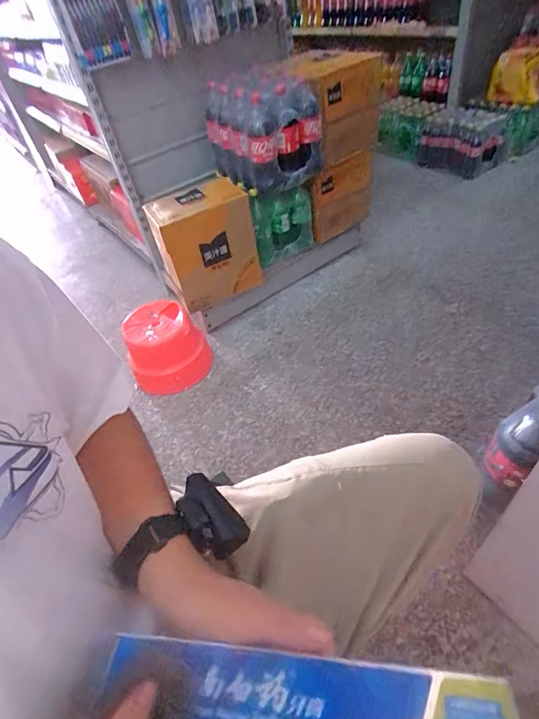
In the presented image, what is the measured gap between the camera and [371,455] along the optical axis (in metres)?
0.47

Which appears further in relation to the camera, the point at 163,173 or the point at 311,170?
the point at 163,173

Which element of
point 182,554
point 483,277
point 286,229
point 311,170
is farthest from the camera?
point 483,277

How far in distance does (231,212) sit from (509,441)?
3.229ft

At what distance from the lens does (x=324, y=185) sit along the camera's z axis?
4.367 feet

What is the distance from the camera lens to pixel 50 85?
1.49 metres

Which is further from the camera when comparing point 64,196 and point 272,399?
point 64,196

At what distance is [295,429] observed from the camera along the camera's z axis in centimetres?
119.8

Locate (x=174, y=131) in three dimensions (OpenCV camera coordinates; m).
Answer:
(-0.313, -0.752, 1.306)

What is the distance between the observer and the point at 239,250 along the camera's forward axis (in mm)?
1311

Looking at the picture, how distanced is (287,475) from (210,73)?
3.651 ft

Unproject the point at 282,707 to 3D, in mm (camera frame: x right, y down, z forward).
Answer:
(8, 196, 223)

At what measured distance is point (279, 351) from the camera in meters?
1.40

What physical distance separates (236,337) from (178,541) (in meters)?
1.18

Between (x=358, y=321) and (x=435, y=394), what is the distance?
384 mm

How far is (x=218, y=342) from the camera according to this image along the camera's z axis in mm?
1443

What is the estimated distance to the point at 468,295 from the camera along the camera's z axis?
1.61 meters

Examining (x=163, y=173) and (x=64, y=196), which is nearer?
(x=163, y=173)

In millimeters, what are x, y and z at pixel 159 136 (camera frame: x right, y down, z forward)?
(-376, -760, 1347)

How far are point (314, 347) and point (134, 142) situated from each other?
970 millimetres

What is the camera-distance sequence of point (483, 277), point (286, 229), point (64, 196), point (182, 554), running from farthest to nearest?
point (64, 196) → point (483, 277) → point (286, 229) → point (182, 554)

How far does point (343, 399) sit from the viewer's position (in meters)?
1.24

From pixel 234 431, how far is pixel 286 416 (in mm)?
166
